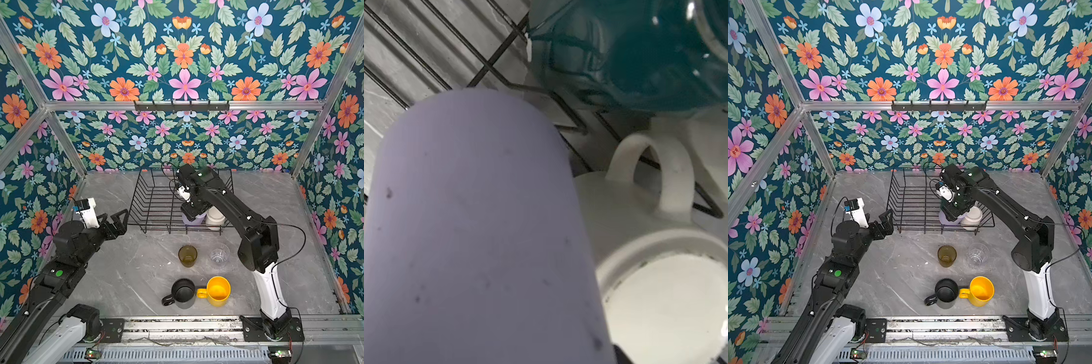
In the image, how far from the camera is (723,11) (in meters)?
0.10

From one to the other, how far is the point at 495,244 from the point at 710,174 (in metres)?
0.15

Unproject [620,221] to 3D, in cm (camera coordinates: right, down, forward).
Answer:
(3.3, 1.7, 16.7)

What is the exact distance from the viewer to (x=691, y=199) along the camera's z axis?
16.7cm

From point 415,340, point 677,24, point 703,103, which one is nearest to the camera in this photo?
point 415,340

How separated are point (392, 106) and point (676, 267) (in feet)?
0.60

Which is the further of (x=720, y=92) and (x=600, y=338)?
(x=720, y=92)

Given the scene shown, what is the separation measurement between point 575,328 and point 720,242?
11.6cm

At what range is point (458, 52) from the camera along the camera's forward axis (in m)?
0.21

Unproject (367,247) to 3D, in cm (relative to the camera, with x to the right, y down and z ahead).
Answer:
(-4.6, 1.6, 7.7)

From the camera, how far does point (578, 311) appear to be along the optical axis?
75 millimetres

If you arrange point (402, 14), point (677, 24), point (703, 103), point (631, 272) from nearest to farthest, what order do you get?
point (677, 24)
point (703, 103)
point (631, 272)
point (402, 14)

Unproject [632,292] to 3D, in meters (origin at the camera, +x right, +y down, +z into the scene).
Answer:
(0.036, 0.046, 0.159)

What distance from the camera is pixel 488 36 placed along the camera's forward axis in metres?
0.21

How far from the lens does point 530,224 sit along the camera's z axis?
3.22 inches

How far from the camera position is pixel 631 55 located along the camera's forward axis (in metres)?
0.11

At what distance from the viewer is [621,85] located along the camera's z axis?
123 millimetres

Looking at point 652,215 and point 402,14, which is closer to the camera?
point 652,215

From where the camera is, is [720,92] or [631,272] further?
[631,272]

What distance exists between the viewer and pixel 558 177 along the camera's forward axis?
102 mm

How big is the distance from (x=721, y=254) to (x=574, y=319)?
11.3 cm

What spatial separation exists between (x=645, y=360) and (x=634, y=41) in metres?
0.14

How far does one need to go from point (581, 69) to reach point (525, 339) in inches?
4.02
